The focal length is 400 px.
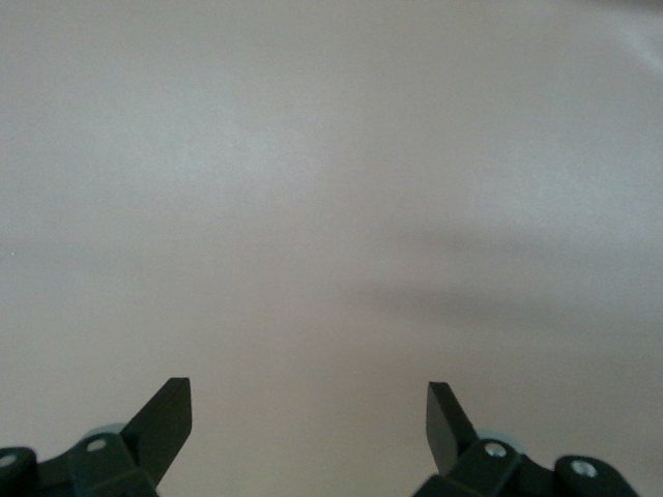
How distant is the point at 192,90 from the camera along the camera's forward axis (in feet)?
1.881

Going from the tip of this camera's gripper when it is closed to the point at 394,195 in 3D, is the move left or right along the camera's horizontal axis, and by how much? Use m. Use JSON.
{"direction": "right", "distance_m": 0.097}

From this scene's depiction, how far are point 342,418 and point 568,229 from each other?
1.472ft

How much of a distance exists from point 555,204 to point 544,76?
182 millimetres

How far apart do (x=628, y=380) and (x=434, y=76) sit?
54.9 cm

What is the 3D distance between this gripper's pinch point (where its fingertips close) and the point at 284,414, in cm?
51.5

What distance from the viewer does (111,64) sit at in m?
0.571

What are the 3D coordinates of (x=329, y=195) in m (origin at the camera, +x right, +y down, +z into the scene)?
(-0.007, -0.085, 0.589)

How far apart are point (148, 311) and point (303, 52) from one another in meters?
0.449

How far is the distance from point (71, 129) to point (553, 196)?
712 mm

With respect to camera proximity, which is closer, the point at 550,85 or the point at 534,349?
the point at 550,85

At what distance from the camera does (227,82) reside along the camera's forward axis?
1.872 ft

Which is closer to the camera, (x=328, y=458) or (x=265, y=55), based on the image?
(x=265, y=55)

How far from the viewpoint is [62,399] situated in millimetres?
641

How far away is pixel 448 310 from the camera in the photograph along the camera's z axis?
60.8 centimetres

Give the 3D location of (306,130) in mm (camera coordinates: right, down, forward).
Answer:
(-41, -176, 577)

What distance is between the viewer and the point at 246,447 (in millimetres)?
645

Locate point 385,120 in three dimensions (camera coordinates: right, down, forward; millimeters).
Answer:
(73, -189, 573)

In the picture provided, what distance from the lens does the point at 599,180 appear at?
0.578m

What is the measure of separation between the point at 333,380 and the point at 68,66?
605 millimetres

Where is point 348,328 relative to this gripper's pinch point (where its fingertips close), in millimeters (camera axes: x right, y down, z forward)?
(31, 54, 450)

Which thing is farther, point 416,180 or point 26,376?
point 26,376

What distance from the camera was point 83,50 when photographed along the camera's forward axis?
56.9 cm

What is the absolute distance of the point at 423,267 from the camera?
1.969 ft

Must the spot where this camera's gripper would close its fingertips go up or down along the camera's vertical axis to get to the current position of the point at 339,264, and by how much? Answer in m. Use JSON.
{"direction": "up", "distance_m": 0.045}
